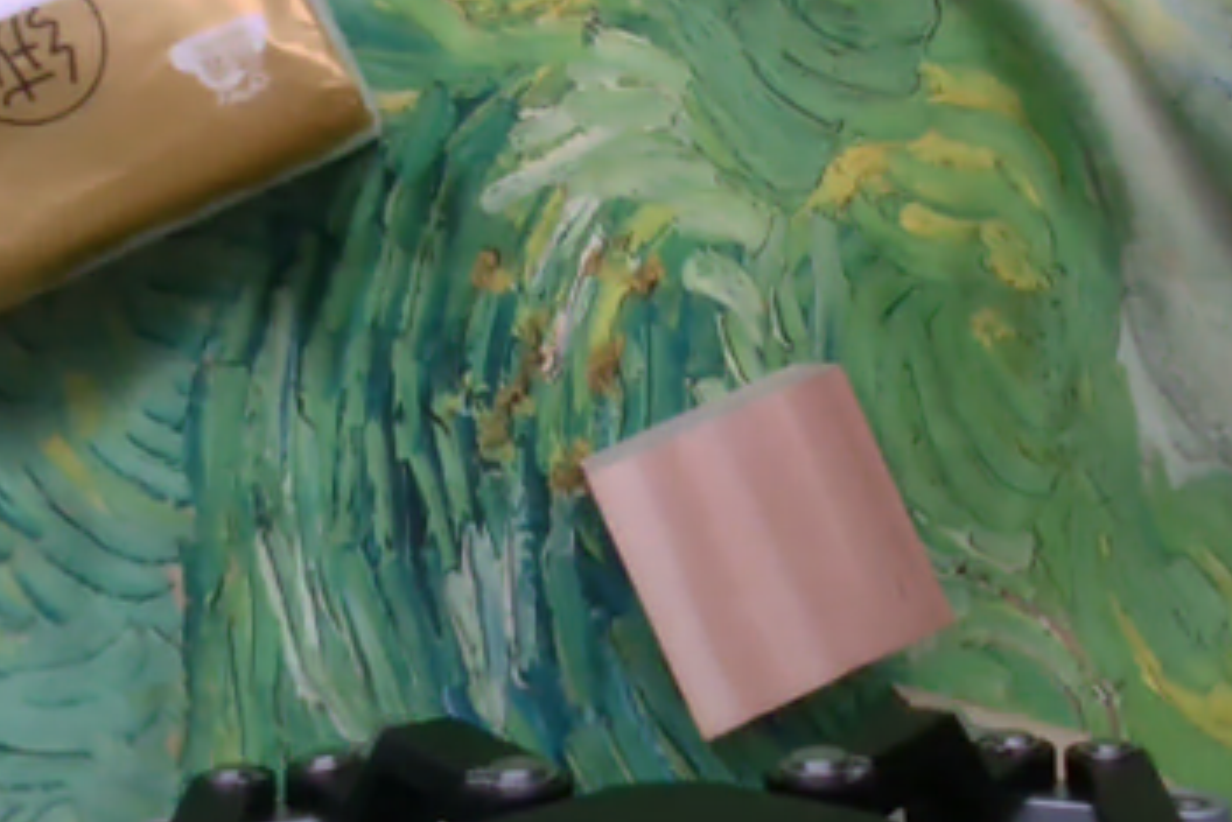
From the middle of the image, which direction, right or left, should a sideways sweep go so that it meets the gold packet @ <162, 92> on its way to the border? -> Left
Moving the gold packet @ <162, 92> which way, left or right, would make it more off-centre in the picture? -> Left
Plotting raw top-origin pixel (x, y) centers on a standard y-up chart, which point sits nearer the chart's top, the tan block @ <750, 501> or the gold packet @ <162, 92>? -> The tan block
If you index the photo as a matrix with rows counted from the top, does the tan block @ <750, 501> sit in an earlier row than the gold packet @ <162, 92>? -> No
